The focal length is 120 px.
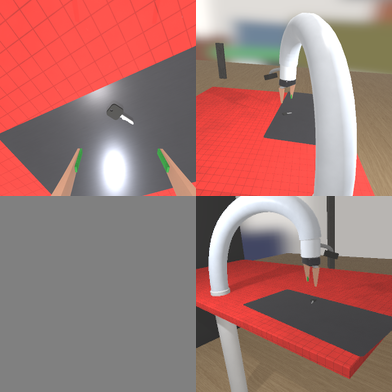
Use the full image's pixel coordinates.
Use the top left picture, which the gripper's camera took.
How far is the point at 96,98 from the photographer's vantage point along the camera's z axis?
0.559 ft

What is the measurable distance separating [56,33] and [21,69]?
2.76 inches

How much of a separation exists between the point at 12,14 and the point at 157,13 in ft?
0.555

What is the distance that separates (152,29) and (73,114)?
15.8cm

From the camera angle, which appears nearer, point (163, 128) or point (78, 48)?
point (78, 48)

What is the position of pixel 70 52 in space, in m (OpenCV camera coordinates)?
(-0.035, -0.058, 0.153)

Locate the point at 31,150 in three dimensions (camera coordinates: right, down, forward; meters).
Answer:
(-0.117, 0.092, 0.217)

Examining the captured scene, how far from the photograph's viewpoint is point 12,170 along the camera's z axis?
0.788ft

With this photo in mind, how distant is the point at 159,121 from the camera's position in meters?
0.171

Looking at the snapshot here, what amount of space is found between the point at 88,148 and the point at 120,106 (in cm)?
9.7

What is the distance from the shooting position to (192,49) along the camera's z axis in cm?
13.3

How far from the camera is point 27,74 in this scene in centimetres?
16.9

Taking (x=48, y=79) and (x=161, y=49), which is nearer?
(x=161, y=49)

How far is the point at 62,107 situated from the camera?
181 mm

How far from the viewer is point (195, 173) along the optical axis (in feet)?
0.654

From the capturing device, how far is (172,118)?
0.549 ft
